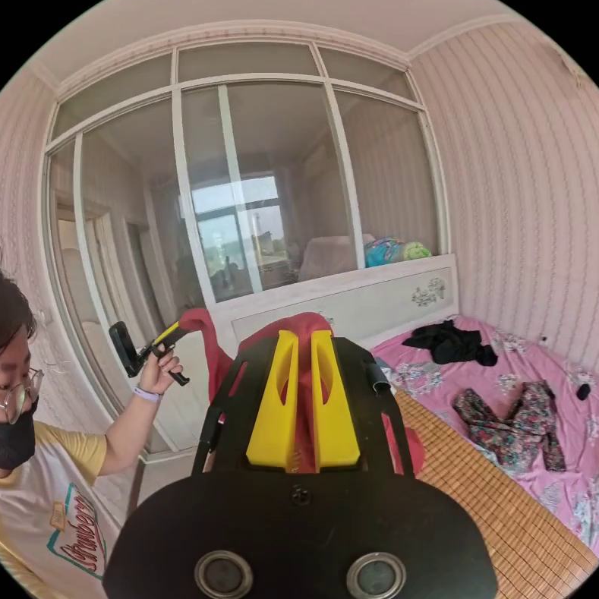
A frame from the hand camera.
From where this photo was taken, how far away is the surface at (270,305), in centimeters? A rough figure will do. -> 116 cm
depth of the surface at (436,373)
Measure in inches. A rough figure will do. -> 39 in
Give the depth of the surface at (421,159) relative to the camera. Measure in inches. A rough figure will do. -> 57 in
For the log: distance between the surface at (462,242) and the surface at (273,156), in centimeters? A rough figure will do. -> 153 cm
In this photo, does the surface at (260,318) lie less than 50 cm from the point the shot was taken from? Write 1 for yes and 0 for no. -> 0
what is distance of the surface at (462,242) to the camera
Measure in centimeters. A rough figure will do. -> 141 cm
